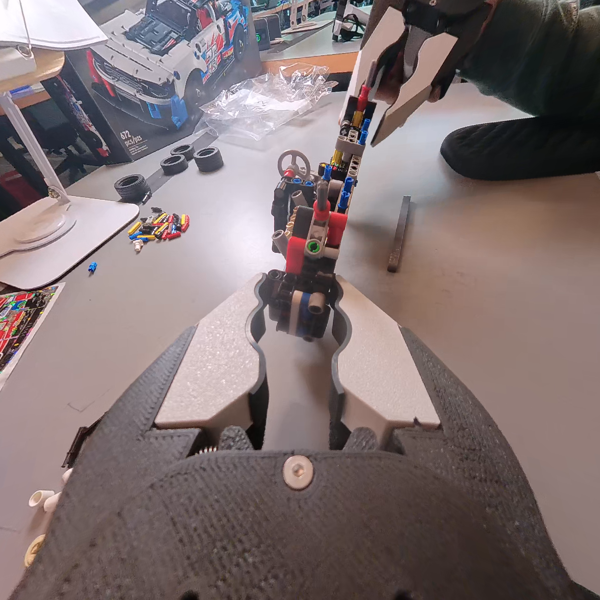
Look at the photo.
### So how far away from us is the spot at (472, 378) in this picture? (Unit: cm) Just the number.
16.5

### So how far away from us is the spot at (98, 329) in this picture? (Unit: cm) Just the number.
23.1

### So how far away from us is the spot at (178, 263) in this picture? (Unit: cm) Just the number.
27.6

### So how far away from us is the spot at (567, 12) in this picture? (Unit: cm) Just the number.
24.6

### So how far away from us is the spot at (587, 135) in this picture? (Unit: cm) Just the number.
29.4

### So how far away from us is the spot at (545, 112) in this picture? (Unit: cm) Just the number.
30.5

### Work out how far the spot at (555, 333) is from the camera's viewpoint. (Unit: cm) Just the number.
17.6

